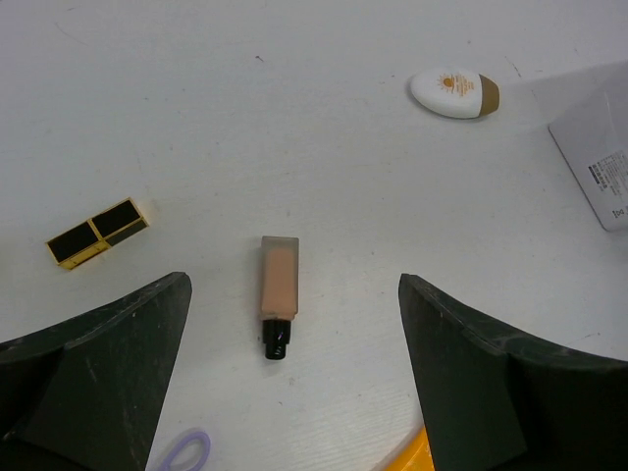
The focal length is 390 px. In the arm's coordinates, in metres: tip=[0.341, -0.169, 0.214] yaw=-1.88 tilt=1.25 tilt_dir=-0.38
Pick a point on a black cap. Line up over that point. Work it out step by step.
Black cap: at (276, 331)
Where the gripper would land: (257, 336)
Offset right in the image ≈ 0.013 m
Offset up in the image ≈ 0.002 m
Image right, in the arm's axes = (cos(yaw), sin(yaw)) = (cos(-1.88), sin(-1.88)) = (-0.304, -0.953)
Image up, in the arm's axes = (-sin(yaw), cos(yaw)) = (0.953, -0.304)
Move = offset right × image right + offset up × image up = 0.013 × (-0.304, -0.953) + 0.002 × (0.953, -0.304) = (-0.002, -0.013) m
Target = tip + move = (0.341, -0.169) + (-0.002, -0.013) = (0.339, -0.182) m
Length of the move = √((-0.002)² + (-0.013)²) = 0.013 m
Lined up before the move (within 0.02 m)? 0.013 < 0.02, so yes
